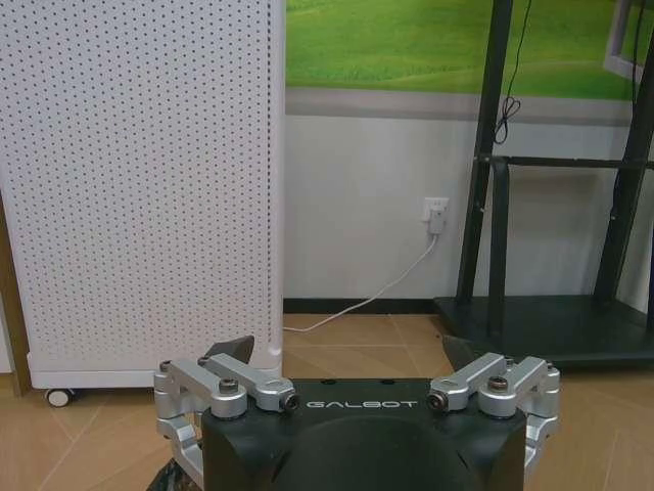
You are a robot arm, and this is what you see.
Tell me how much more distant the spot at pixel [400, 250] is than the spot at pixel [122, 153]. about 2.1 ft
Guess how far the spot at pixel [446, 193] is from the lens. about 4.6 ft
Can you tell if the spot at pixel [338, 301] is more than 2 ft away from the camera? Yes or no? yes
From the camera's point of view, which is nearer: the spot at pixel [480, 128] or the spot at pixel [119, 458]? the spot at pixel [119, 458]
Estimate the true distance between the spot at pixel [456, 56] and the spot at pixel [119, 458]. about 4.6 ft
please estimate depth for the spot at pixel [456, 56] about 4.2 ft
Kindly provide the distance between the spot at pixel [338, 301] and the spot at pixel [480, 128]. about 2.4 ft
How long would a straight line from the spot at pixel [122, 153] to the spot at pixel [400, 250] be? about 3.1 ft
